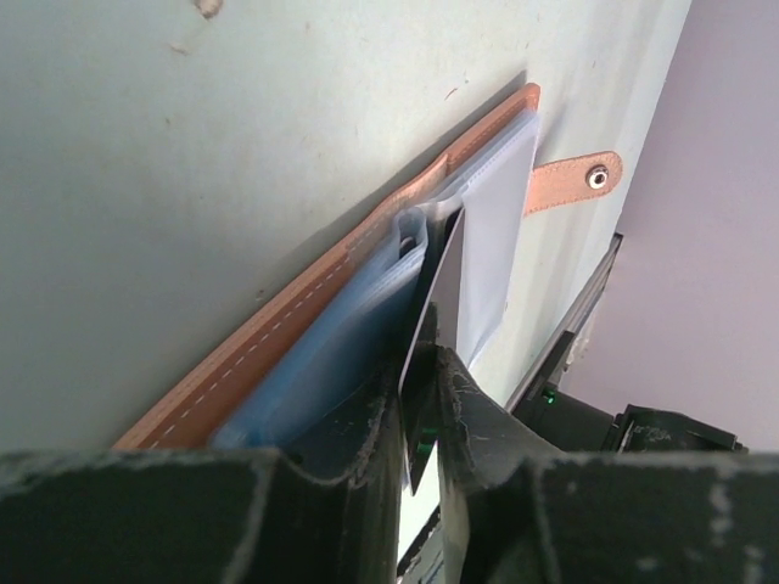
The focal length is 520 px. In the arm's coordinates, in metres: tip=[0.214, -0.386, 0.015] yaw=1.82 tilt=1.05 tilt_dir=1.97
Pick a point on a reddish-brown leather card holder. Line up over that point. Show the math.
Reddish-brown leather card holder: pixel (272, 326)
Going straight down, the gripper lands at: (393, 344)
Error right in the image: about -0.042 m
Error up in the image: about 0.048 m
Image right, in the arm's axes = (cos(yaw), sin(yaw)) = (cos(1.82), sin(1.82)) = (-0.247, 0.969)
Image up, in the arm's axes = (-sin(yaw), cos(yaw)) = (-0.969, -0.247)
Move = error right * image right + error up * image up = -0.042 * (-0.247, 0.969) + 0.048 * (-0.969, -0.247) = (-0.036, -0.053) m
New position = tip + move = (0.214, -0.386) + (-0.036, -0.053) = (0.178, -0.439) m
Length of the move = sqrt((-0.036)^2 + (-0.053)^2) = 0.064 m
Lined up to begin with (within 0.02 m)? 0.064 >= 0.02, so no
